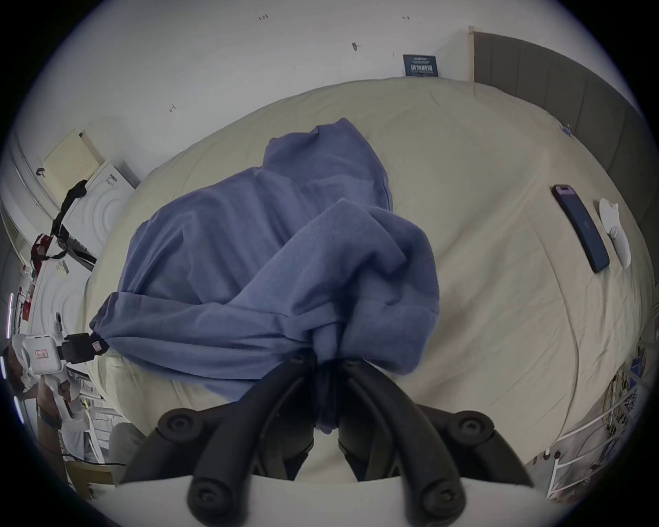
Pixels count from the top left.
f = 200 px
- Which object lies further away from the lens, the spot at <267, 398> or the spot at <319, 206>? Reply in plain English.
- The spot at <319, 206>, it's more distant.
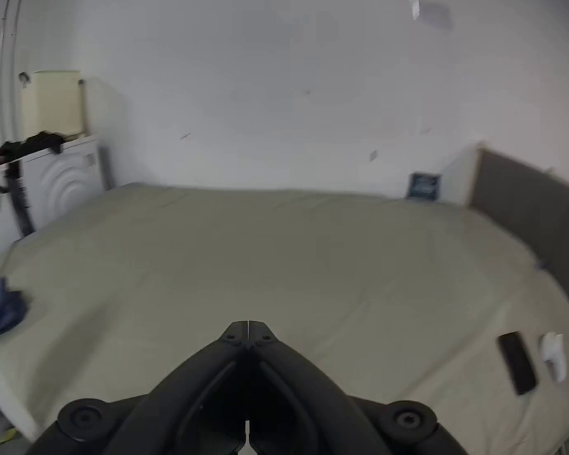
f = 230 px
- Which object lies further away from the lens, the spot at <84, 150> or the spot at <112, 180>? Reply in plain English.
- The spot at <112, 180>, it's more distant.
